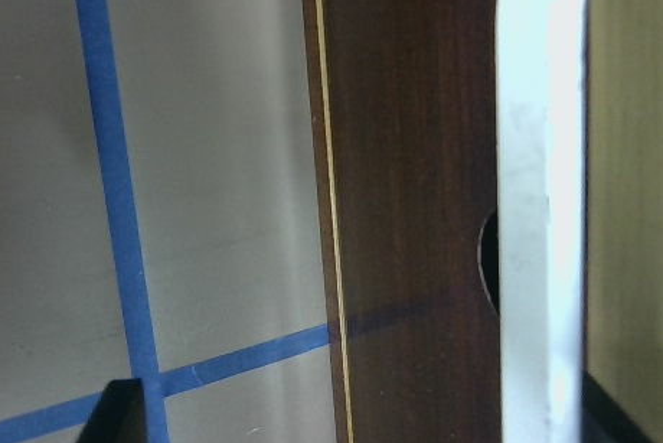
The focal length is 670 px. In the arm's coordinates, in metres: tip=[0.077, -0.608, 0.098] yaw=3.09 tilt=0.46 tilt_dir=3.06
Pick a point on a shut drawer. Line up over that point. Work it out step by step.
Shut drawer: pixel (404, 90)
Where the gripper would land: (205, 272)
Error right in the image ≈ 0.046 m
Error up in the image ≈ 0.068 m
Image right, in the arm's axes = (cos(yaw), sin(yaw)) = (cos(3.09), sin(3.09)) = (-0.999, 0.052)
Image up, in the arm's axes = (-sin(yaw), cos(yaw)) = (-0.052, -0.999)
Move = error right · image right + error up · image up = 0.046 · (-0.999, 0.052) + 0.068 · (-0.052, -0.999) = (-0.049, -0.066) m
Goal = tip + move = (0.077, -0.608) + (-0.049, -0.066) = (0.028, -0.674) m
Length of the move = √((-0.049)² + (-0.066)²) = 0.082 m
Lined up to begin with (within 0.02 m)? 0.082 ≥ 0.02, so no
